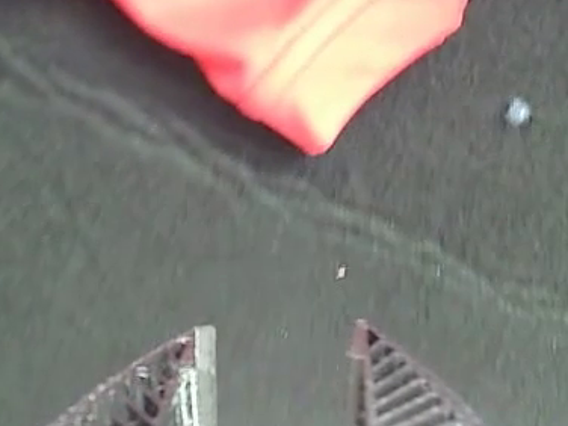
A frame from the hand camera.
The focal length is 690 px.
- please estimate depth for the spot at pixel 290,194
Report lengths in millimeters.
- roughly 218 millimeters
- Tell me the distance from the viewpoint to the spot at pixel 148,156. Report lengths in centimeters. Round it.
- roughly 22 centimeters
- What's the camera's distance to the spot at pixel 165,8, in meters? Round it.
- roughly 0.21 meters
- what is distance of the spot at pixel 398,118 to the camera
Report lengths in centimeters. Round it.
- roughly 21 centimeters
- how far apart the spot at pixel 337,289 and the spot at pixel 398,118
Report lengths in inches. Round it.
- roughly 2 inches
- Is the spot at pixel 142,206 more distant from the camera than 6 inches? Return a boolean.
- true
